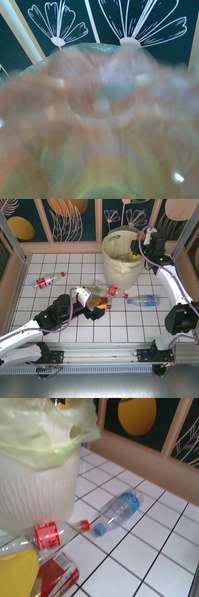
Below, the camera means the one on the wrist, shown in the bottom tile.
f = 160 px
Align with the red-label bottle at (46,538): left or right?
I'm going with left.

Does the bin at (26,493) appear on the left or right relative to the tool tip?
Easy: left.

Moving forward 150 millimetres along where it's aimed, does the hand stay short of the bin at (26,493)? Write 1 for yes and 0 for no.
1

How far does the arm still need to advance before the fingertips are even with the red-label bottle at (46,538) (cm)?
Estimated 21.0 centimetres.

